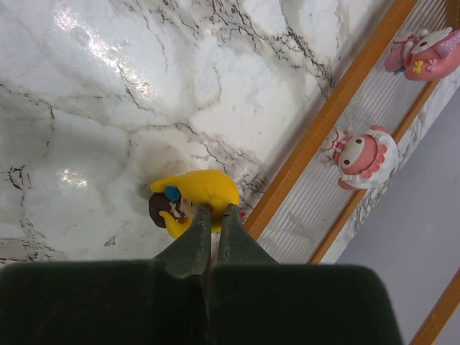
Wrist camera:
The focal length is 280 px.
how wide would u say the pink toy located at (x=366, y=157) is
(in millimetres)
45 mm

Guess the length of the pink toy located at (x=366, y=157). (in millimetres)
65 mm

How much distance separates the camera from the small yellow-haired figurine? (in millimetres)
147 mm

